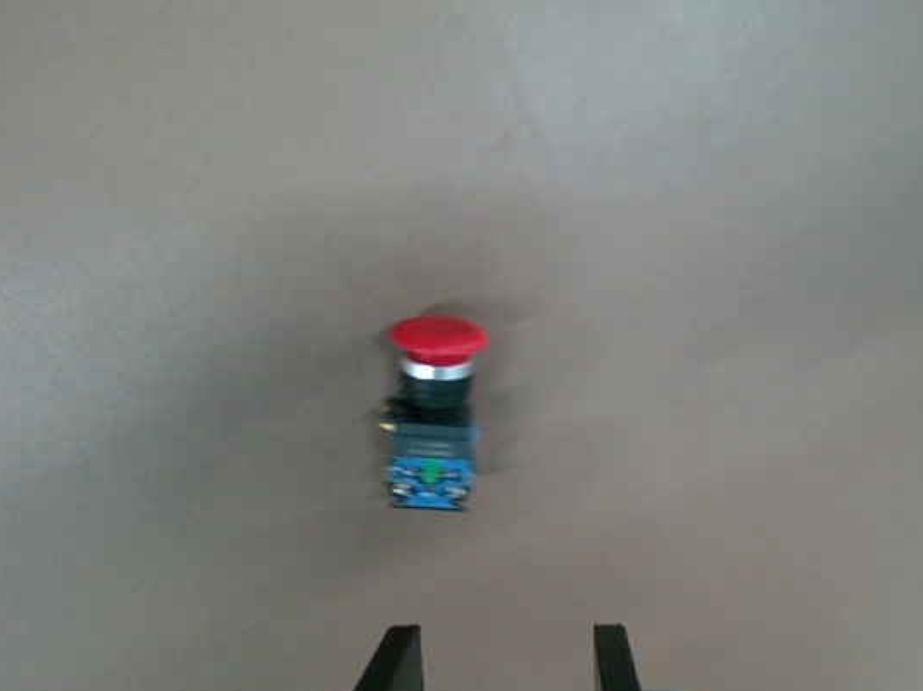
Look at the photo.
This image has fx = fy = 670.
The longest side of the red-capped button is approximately 3.7 centimetres.
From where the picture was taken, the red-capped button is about 26.3 centimetres away.
